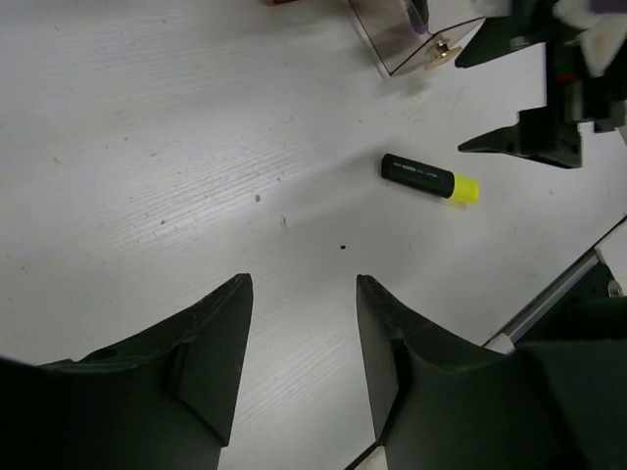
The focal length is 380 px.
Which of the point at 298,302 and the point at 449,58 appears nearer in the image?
the point at 298,302

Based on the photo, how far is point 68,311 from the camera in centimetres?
22.4

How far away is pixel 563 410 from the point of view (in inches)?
1.21

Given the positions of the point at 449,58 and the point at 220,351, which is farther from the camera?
the point at 449,58

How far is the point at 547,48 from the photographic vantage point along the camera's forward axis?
17.0 centimetres

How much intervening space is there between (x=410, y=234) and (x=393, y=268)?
3.9 cm

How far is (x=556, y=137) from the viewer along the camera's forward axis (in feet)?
0.559

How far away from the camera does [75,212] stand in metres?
0.237

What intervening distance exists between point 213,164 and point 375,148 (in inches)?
5.94

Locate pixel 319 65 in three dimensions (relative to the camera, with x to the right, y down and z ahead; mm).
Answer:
(3, -159, 345)

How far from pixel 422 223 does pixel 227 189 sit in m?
0.182

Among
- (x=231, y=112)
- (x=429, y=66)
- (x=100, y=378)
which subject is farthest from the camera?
(x=429, y=66)

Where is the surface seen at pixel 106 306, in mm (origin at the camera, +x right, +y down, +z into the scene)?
(-129, 41, 233)

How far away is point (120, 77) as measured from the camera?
266 mm

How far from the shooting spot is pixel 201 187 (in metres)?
0.274

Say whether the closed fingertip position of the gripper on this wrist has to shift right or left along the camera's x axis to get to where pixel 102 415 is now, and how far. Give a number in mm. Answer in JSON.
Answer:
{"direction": "left", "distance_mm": 24}

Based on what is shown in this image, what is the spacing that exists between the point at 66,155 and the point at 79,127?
0.021 m

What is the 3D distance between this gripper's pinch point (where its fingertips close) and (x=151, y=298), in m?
0.140

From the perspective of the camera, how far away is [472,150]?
26.9 cm

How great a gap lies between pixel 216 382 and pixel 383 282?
23.9 cm

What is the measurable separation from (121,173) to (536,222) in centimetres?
41.8

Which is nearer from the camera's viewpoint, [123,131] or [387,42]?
[123,131]

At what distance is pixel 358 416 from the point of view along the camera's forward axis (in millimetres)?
289

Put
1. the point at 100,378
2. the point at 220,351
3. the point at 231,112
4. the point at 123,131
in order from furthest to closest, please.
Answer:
the point at 231,112
the point at 123,131
the point at 220,351
the point at 100,378

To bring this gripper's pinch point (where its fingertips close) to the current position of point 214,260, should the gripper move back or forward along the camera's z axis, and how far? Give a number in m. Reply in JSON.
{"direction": "forward", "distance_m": 0.118}

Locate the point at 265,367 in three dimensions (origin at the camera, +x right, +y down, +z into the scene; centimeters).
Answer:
(-3.5, 8.9, 26.7)

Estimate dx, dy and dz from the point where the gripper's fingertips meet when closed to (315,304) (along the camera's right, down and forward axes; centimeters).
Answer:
(0.6, 3.2, 14.4)
